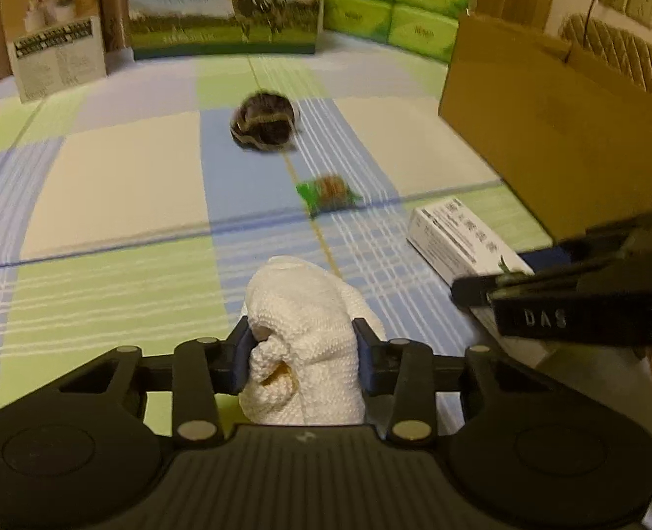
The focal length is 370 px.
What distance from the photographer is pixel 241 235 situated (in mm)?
233

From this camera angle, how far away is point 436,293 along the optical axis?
0.730ft

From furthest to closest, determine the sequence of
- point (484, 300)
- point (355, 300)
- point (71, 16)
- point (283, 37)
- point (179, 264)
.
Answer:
point (283, 37) > point (71, 16) > point (179, 264) > point (484, 300) > point (355, 300)

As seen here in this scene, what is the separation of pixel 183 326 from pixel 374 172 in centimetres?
19.3

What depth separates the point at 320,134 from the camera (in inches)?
12.80

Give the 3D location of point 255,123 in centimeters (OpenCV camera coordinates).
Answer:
(-5.6, -11.3, 27.6)

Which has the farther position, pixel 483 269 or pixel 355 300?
pixel 483 269

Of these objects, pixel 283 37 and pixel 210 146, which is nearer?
pixel 210 146

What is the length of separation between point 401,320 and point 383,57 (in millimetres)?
459

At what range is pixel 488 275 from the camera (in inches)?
7.09

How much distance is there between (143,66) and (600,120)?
522mm

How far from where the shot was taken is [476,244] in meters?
0.210

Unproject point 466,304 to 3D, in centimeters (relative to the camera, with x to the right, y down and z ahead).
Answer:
(7.9, 2.3, 19.8)

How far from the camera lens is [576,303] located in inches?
4.30

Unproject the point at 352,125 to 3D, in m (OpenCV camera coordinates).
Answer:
(0.027, -0.136, 0.342)

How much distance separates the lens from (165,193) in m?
0.250

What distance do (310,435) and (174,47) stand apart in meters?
0.526

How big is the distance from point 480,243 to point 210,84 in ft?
1.130

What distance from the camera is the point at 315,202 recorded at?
10.07 inches

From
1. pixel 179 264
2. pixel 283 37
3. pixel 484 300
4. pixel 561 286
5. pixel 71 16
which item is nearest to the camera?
pixel 561 286

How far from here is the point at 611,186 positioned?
7.82 inches

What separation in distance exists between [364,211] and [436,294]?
0.082 meters

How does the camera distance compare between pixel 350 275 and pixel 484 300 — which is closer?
pixel 484 300
